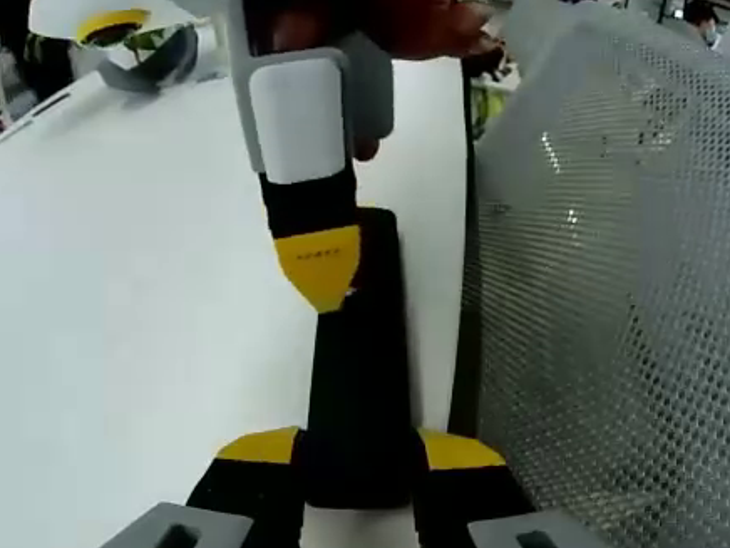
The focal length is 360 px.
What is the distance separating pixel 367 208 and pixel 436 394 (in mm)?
105

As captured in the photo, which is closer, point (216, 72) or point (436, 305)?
point (436, 305)

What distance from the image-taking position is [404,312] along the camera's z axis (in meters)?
0.167

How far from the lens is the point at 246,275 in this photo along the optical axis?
18.4cm

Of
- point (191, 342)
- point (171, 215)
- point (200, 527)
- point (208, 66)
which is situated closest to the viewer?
point (200, 527)

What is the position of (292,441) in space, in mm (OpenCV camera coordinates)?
(-20, 48, 91)

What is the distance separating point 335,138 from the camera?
0.074 metres

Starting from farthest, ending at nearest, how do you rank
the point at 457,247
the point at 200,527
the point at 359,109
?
the point at 457,247 > the point at 359,109 > the point at 200,527

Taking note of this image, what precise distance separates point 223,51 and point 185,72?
2.94 inches

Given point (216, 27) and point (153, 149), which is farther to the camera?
point (216, 27)

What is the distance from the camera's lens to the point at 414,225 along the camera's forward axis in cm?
20.7

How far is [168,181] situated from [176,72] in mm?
324

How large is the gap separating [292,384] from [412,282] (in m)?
0.078

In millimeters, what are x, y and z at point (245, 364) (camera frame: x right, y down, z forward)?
(-53, 41, 149)

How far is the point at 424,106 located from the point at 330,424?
318mm

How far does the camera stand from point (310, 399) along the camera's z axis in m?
0.125

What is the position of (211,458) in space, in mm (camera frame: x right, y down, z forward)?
(-61, 75, 119)

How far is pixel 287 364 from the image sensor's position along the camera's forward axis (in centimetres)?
15.0

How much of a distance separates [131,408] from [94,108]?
0.583m

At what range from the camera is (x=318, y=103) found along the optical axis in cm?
6.7

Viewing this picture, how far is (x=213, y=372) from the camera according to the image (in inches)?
5.74

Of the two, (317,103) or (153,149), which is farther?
(153,149)

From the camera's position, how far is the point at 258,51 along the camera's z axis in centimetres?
5.9
